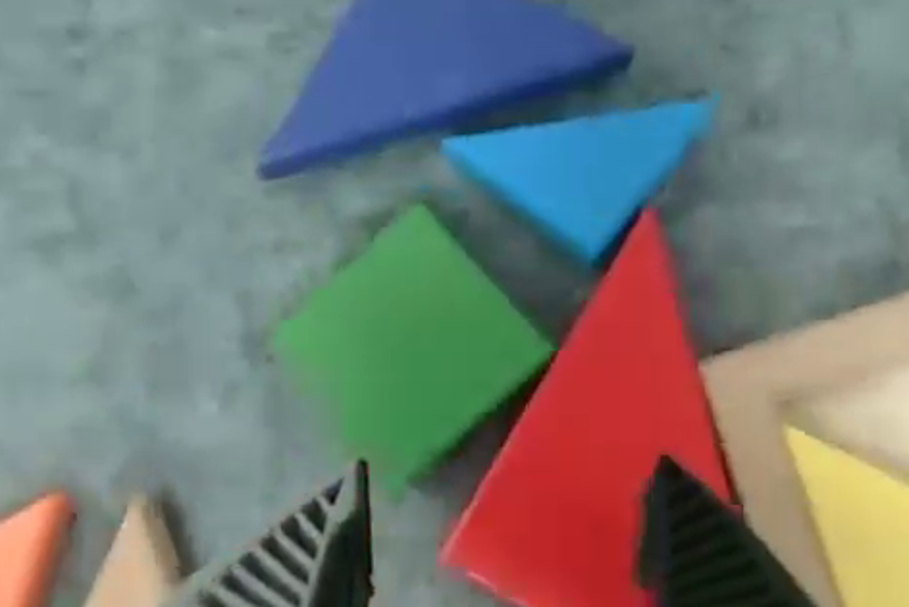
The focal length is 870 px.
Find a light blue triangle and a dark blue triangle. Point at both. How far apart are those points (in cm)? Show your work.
Light blue triangle: at (586, 168), depth ≈ 14.8 cm
Dark blue triangle: at (430, 54), depth ≈ 15.2 cm
Difference in the image plane ≈ 3.4 cm
Depth difference = 15.2 - 14.8 = 0.4 cm
Total distance = √(difference in the image plane² + depth difference²) = √(3.4² + 0.4²) = 3.4 cm
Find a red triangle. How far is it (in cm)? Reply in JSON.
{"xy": [592, 442], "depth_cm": 14.4}
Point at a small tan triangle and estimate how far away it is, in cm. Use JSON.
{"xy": [122, 584], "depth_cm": 14.8}
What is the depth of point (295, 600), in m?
0.097
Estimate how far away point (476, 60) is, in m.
0.151
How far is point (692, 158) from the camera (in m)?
0.157
